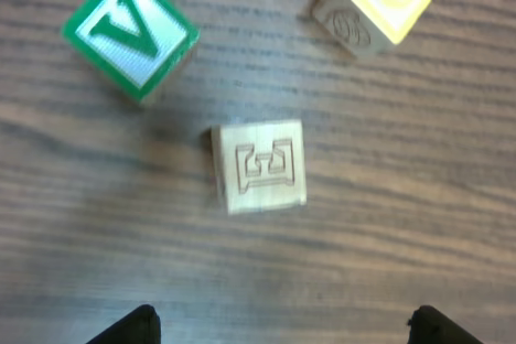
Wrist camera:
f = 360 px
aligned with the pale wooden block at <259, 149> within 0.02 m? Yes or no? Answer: No
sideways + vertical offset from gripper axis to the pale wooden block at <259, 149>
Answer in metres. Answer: left: 0.007; up: 0.033
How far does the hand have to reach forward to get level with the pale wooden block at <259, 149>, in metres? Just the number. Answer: 0.049
